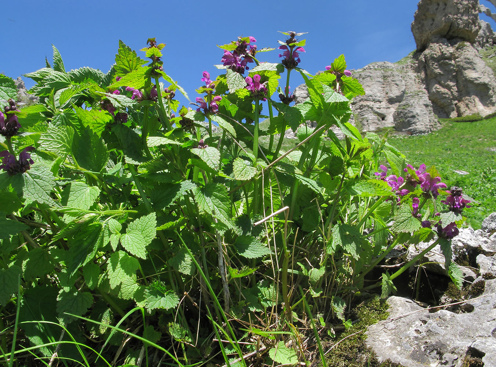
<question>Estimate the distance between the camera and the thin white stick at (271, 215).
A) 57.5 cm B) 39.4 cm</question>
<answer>B)</answer>
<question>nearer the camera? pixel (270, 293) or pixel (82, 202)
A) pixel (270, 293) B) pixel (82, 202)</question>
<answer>B)</answer>
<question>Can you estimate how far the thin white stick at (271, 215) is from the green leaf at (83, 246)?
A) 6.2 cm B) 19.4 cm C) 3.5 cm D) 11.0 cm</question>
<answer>B)</answer>
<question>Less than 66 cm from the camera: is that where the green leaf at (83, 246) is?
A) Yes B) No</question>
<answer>A)</answer>
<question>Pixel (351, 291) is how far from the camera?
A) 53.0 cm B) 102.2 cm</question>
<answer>A)</answer>
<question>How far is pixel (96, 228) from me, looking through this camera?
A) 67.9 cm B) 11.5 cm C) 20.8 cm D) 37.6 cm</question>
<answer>D)</answer>
